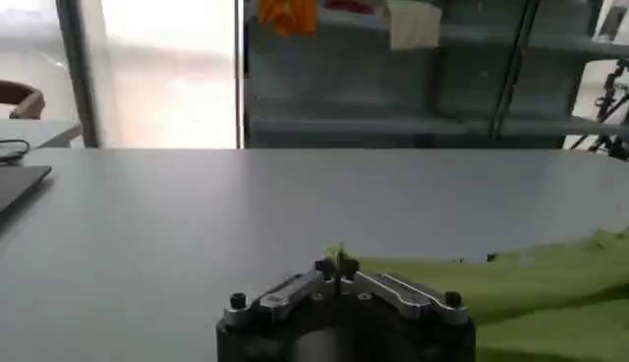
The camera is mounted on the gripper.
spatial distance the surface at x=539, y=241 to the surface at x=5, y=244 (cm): 53
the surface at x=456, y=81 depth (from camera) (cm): 144
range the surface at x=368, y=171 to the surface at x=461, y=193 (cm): 14
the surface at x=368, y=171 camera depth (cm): 53
